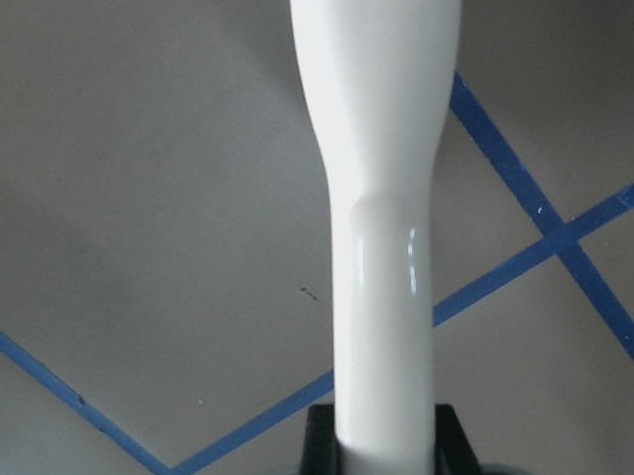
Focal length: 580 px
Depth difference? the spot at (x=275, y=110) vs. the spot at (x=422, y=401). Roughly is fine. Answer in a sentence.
The range offset of the spot at (x=275, y=110) beyond the spot at (x=422, y=401) is 4 inches.
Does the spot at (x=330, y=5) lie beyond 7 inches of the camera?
No.
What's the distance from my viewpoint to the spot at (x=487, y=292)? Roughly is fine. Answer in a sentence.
Relative to the camera, the spot at (x=487, y=292) sits at a depth of 10 inches.
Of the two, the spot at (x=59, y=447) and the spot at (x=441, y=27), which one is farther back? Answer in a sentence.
Between the spot at (x=441, y=27) and the spot at (x=59, y=447), the one that lies farther from the camera is the spot at (x=59, y=447).
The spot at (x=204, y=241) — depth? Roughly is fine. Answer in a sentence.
The spot at (x=204, y=241) has a depth from the camera of 10 inches.
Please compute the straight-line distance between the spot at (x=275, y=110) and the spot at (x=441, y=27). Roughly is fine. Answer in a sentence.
Going straight from the spot at (x=275, y=110) to the spot at (x=441, y=27) covers 4 inches.
